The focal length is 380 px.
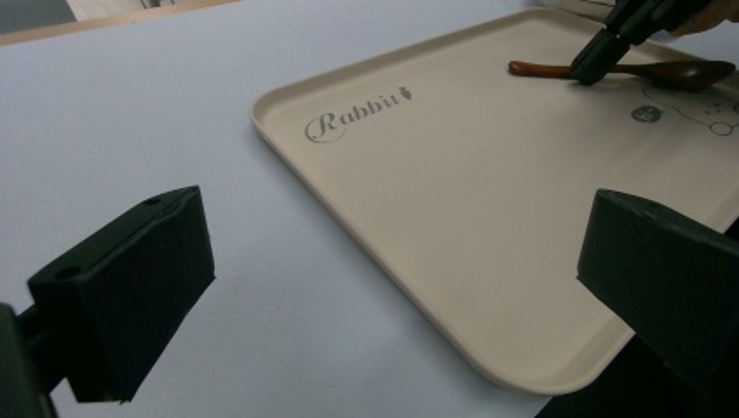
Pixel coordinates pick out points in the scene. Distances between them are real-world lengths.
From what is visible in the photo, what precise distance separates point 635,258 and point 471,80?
11.01 inches

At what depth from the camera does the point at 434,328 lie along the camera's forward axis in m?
0.174

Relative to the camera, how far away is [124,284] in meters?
0.063

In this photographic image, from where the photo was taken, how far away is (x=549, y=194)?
9.26 inches

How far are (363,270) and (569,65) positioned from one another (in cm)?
29.8

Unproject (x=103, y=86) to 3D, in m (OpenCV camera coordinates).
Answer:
(-0.221, -0.103, 0.312)

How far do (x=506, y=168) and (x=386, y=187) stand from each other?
83 mm

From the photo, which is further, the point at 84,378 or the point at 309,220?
the point at 309,220

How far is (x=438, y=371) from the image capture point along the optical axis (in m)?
0.161

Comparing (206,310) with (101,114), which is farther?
(101,114)

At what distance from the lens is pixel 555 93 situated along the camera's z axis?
31.8 centimetres

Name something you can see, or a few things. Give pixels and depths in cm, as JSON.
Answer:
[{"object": "brown wooden spoon", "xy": [689, 74], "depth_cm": 31.3}]

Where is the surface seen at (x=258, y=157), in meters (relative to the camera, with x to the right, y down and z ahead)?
(-0.075, -0.035, 0.255)

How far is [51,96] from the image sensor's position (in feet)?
0.980

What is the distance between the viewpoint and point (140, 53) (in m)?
0.357

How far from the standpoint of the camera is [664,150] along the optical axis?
26.8cm

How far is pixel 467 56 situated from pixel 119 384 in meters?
0.368

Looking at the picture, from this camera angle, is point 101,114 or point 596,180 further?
point 101,114
